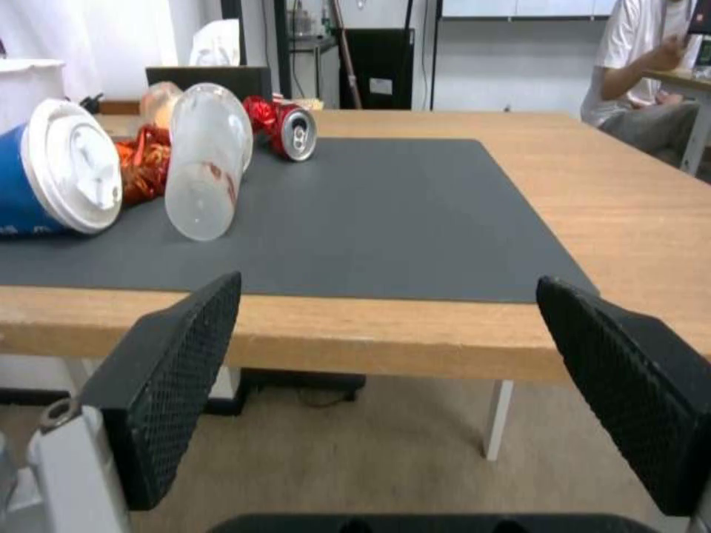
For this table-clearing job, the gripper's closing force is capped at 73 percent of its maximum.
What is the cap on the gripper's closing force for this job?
The closing force is capped at 73 percent of its maximum.
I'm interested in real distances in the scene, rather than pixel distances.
what is distance between the spot at (444, 336) and the spot at (635, 398)
Answer in a sentence.
distance from the spot at (444, 336) to the spot at (635, 398) is roughly 134 millimetres
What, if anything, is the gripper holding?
The gripper is holding nothing, as the space between its open fingers is empty.
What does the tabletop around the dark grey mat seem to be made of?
It seems to be made of light-coloured wood or a wood-look laminate.
Distance from camera to the crushed red can located at (284, 130) minus distance to the spot at (444, 336): what is it? Answer in a sentence.
Along the optical axis, the crushed red can located at (284, 130) is offset behind the spot at (444, 336) by 265 millimetres.
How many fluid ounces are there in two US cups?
16 fluid ounces
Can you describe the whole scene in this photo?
A wooden table with a dark grey mat stands in an indoor room, and items such as a blue and white cup, a cloudy plastic cup, a shiny reddish wrapper and a red can are grouped on its left side. Two black textured gripper fingers reach in from the left and right edges. In the background there is various equipment, and a person in a light shirt is partly visible at the upper right.
